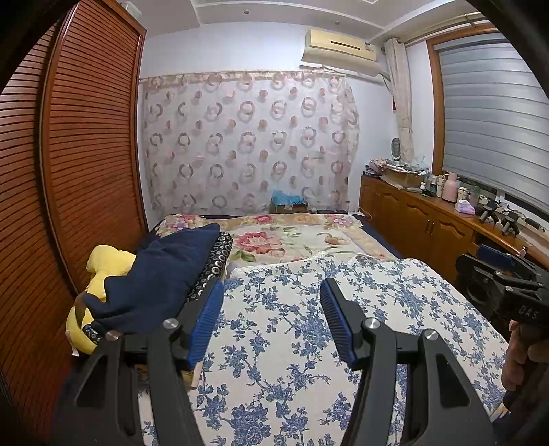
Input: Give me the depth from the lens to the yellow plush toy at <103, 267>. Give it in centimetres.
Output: 45.2cm
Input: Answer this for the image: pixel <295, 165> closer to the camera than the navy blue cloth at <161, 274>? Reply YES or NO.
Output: NO
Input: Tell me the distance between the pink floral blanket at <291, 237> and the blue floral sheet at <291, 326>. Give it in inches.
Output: 38.1in
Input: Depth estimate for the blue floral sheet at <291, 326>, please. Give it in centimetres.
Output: 32.8cm
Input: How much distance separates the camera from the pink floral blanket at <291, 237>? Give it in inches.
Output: 50.6in
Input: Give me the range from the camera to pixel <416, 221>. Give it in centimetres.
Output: 140.3cm
